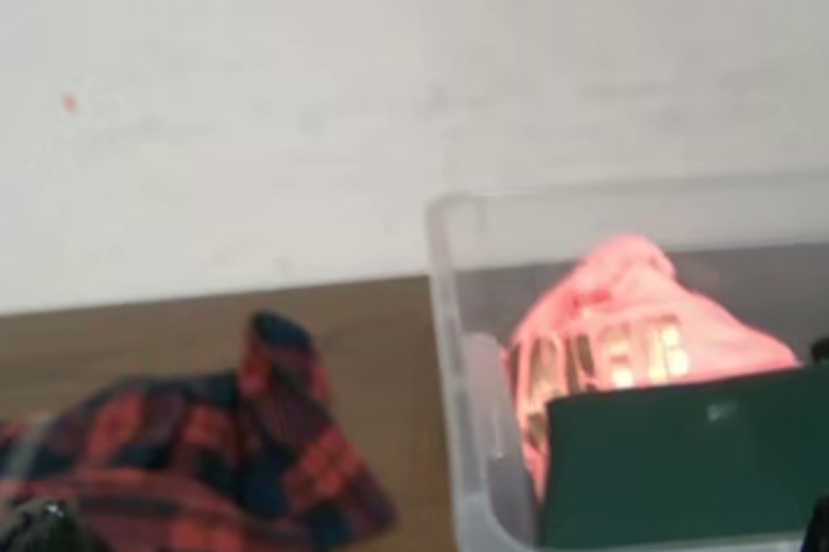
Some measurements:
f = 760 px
<question>If the robot kept only the right half of the image, would the part of the plaid cloth near 213,473 still be visible?
1: yes
2: no</question>
<answer>2</answer>
<question>Could the gripper sweep through the whole right half of the photo and hit the part of the pink garment near 620,331?
1: no
2: yes</question>
<answer>2</answer>
